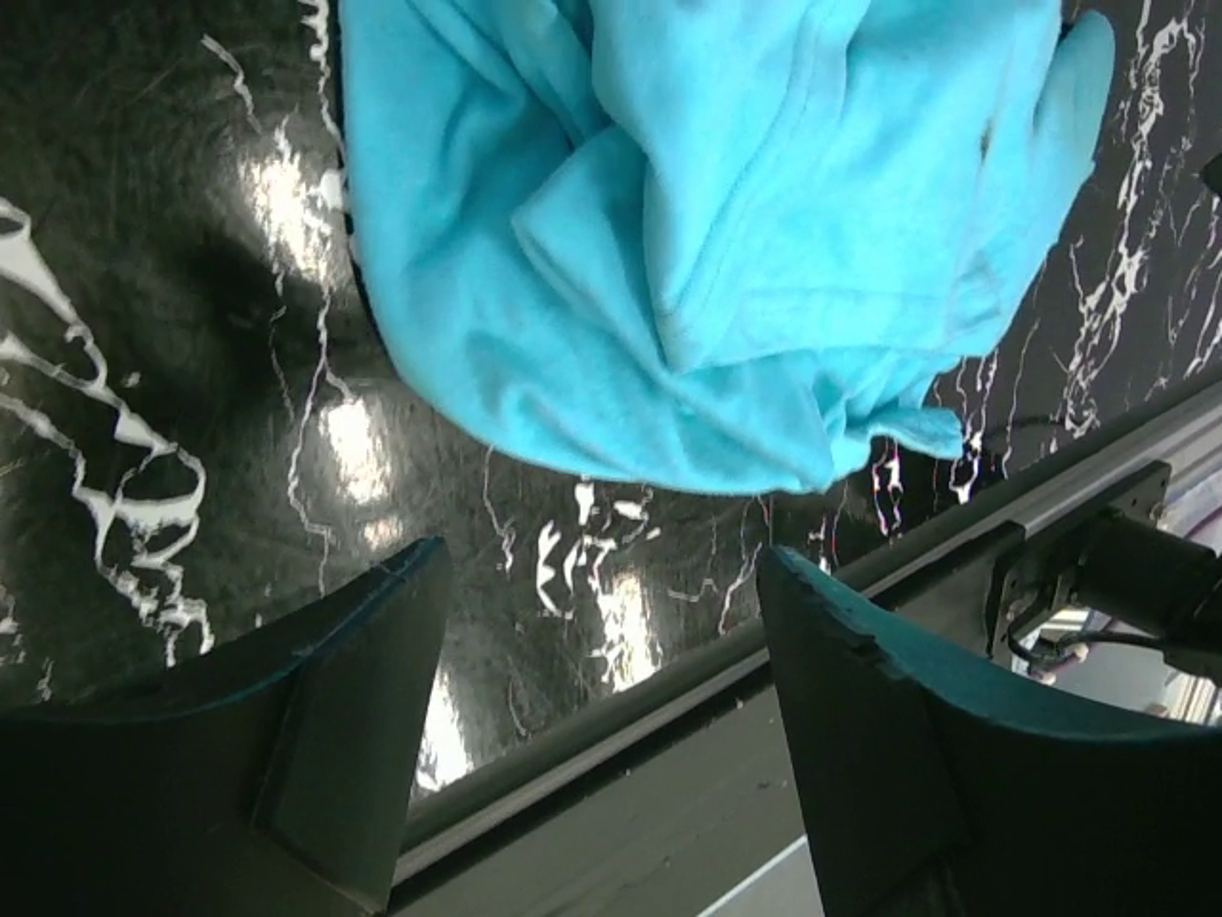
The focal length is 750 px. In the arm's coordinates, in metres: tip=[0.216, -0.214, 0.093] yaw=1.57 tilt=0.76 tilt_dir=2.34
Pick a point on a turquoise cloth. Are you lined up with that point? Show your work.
Turquoise cloth: at (684, 243)
Spot straight below the gripper: (439, 443)
Offset right in the picture ≈ 0.040 m
Offset up in the picture ≈ 0.058 m
Picture right, in the arm's axes = (cos(yaw), sin(yaw)) = (cos(1.57), sin(1.57)) = (0.001, 1.000)
Picture up, in the arm's axes = (-sin(yaw), cos(yaw)) = (-1.000, 0.001)
Move = offset right · picture right + offset up · picture up = 0.040 · (0.001, 1.000) + 0.058 · (-1.000, 0.001) = (-0.058, 0.040) m
Target = tip + move = (0.216, -0.214) + (-0.058, 0.040) = (0.158, -0.174) m
Distance to move = √((-0.058)² + 0.040²) = 0.070 m
Lined up (within 0.02 m)? 0.070 ≥ 0.02, so no
